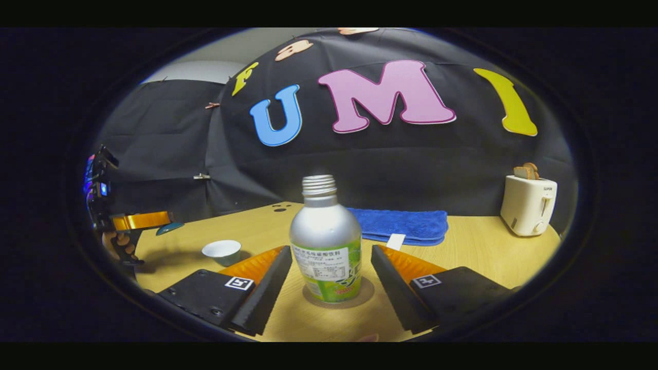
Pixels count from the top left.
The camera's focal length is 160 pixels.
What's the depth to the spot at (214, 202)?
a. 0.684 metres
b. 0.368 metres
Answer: a
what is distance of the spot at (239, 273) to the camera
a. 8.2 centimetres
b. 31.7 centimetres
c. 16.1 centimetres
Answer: a
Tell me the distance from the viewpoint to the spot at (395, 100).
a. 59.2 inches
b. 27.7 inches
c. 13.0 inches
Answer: c
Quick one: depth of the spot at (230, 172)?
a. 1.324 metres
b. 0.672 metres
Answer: b
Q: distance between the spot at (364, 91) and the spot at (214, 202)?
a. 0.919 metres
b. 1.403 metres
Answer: a
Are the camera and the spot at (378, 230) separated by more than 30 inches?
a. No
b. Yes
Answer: a
